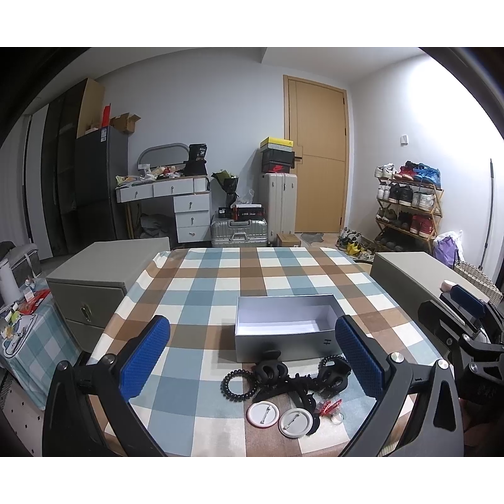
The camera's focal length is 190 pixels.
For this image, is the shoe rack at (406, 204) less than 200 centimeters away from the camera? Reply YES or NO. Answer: YES
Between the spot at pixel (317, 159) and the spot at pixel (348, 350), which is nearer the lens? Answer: the spot at pixel (348, 350)
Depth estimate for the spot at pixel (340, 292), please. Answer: 45.3 centimeters
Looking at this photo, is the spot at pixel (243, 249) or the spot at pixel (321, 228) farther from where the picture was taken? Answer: the spot at pixel (321, 228)
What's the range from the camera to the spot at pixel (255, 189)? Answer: 212.3 centimeters
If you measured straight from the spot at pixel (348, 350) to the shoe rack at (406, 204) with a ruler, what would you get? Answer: 164.1 centimeters
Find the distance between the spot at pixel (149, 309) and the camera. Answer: 38.5 centimeters
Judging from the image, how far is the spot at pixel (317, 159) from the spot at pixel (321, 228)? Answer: 89.8 centimeters
